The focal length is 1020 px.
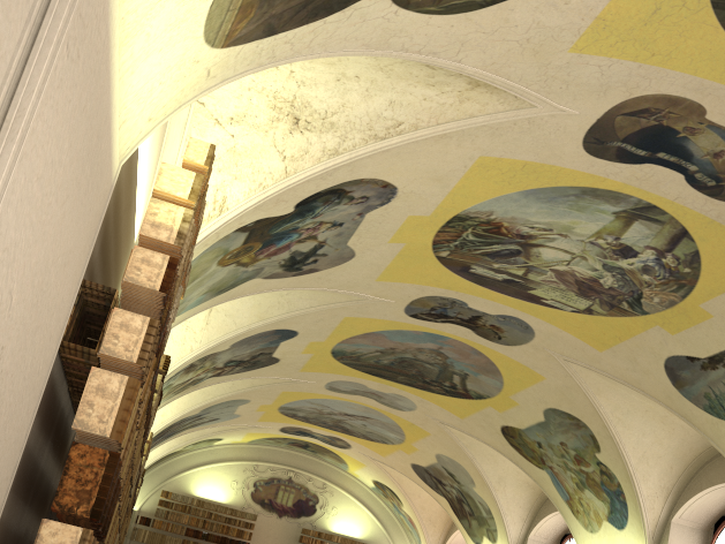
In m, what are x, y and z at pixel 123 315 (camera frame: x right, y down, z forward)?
(-1.72, 0.32, 7.48)

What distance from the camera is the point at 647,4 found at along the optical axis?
9111mm

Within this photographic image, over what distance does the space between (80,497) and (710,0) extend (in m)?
6.65

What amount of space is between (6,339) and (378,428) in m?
25.1

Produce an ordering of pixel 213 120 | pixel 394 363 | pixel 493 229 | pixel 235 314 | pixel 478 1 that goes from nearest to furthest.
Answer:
pixel 478 1 < pixel 213 120 < pixel 493 229 < pixel 235 314 < pixel 394 363

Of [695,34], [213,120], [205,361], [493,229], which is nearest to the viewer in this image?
[695,34]

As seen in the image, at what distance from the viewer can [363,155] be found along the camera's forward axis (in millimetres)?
11684

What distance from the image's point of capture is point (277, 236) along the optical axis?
45.0 feet

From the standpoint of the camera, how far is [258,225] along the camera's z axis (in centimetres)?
1279

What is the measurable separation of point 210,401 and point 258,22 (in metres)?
19.8

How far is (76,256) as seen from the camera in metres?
6.50

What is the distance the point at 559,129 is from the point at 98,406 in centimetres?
645

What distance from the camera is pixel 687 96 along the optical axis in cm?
1055

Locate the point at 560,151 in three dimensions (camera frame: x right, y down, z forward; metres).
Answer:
(2.34, -1.42, 12.09)

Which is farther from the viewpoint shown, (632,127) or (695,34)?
(632,127)

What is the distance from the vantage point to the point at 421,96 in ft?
36.0

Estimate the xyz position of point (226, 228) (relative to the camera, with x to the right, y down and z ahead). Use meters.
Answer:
(-1.59, -0.50, 12.14)

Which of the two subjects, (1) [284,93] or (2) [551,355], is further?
(2) [551,355]

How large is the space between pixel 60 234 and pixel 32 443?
9.26 ft

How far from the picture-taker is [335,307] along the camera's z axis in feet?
61.4

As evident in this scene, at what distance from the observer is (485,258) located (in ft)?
52.0

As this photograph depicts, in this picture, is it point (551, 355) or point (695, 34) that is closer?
point (695, 34)

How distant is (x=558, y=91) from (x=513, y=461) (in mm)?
15841
